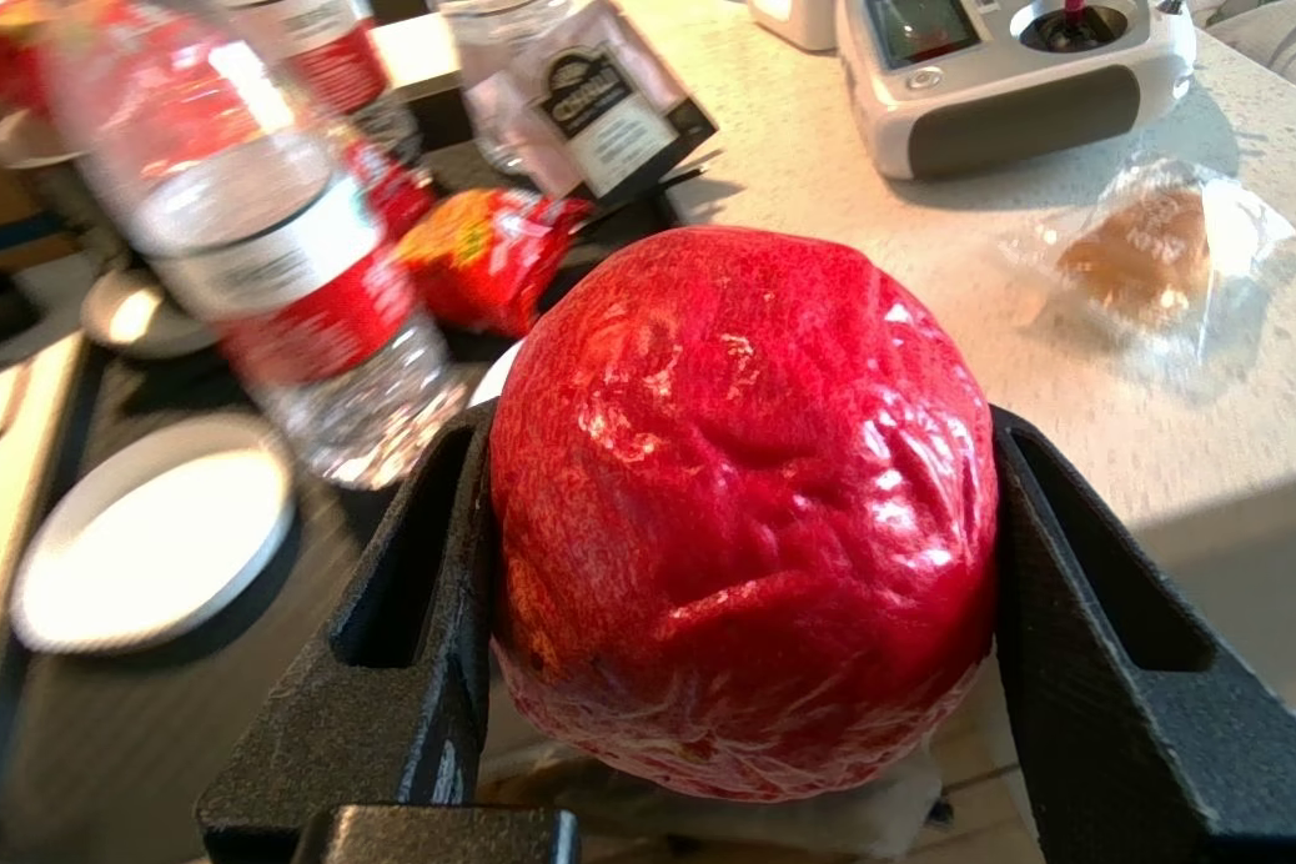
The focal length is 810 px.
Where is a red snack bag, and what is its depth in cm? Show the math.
Location: (481, 256)
Opposite edges: (446, 322), (512, 189)
Apparent size = √((512 - 446)² + (322 - 189)²) = 148 px
Actual size ≈ 6.8 cm
Distance from the camera = focal length × actual size / apparent size = 810 × 6.8 / 148 = 37.2 cm
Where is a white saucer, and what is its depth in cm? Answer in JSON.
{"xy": [149, 531], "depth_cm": 34.4}
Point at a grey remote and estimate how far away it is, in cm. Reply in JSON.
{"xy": [993, 76], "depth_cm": 37.4}
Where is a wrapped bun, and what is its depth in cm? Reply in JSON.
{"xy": [1143, 256], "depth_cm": 32.4}
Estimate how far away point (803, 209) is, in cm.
41.2
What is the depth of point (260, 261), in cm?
25.2
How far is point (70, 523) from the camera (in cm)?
34.7
